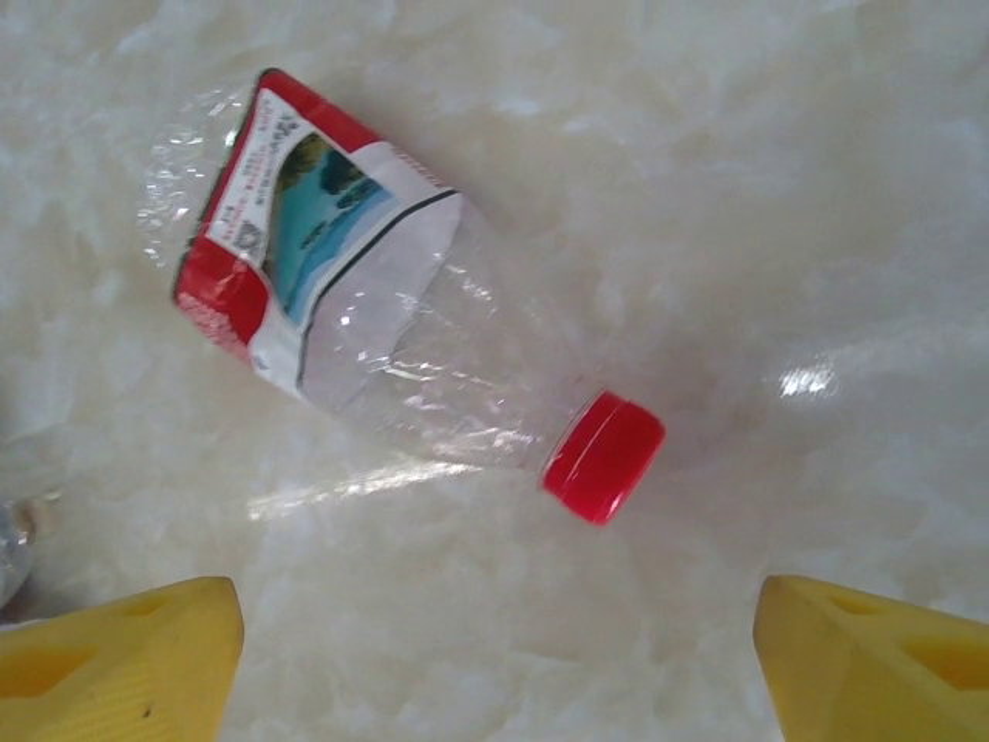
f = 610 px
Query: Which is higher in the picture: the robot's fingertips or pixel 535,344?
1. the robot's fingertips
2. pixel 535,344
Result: 2
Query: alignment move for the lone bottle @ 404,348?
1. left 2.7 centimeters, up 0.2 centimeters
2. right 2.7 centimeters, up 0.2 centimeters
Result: 1
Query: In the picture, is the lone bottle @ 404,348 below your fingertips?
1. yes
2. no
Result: 2
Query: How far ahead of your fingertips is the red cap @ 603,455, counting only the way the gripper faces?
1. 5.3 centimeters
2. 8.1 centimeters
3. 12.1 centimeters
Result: 1
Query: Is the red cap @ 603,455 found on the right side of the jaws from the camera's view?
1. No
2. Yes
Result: 2
